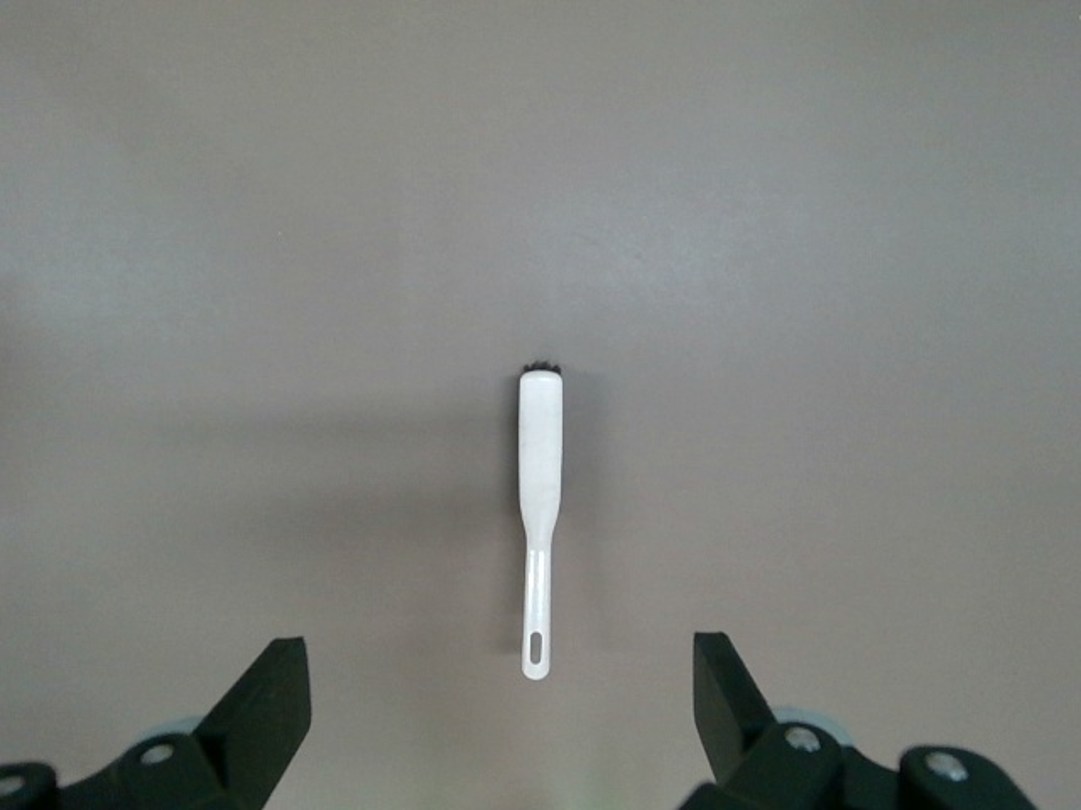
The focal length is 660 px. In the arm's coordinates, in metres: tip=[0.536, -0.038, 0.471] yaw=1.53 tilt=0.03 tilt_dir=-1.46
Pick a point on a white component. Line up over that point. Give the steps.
White component: at (543, 387)
Going straight down, the gripper lands at: (540, 416)
Offset right in the picture ≈ 0.002 m
Offset up in the picture ≈ 0.027 m
Picture right, in the arm's axes = (cos(yaw), sin(yaw)) = (cos(1.53), sin(1.53)) = (0.041, 0.999)
Picture up, in the arm's axes = (-sin(yaw), cos(yaw)) = (-0.999, 0.041)
Move = offset right × picture right + offset up × picture up = 0.002 × (0.041, 0.999) + 0.027 × (-0.999, 0.041) = (-0.027, 0.003) m
Target = tip + move = (0.536, -0.038) + (-0.027, 0.003) = (0.509, -0.035) m
Distance to move = √((-0.027)² + 0.003²) = 0.027 m
Lined up to begin with (within 0.02 m)? 0.027 ≥ 0.02, so no
